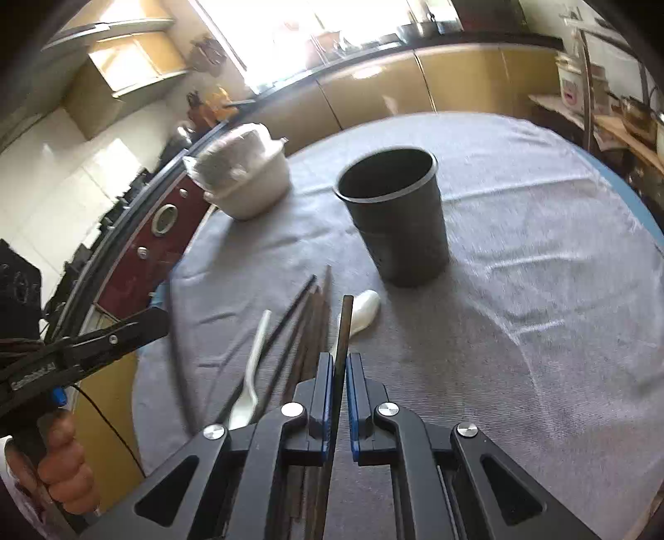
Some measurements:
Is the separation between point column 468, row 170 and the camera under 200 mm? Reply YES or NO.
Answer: NO
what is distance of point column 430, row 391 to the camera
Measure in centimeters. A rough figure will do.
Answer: Looks like 17 cm.
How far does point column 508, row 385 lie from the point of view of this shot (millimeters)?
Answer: I'd say 143 mm.
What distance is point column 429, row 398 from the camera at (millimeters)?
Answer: 166 mm.
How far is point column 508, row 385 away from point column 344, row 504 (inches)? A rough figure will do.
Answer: Roughly 6 in in a straight line.
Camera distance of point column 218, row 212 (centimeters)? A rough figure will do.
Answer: Point column 218, row 212 sits about 56 cm away.
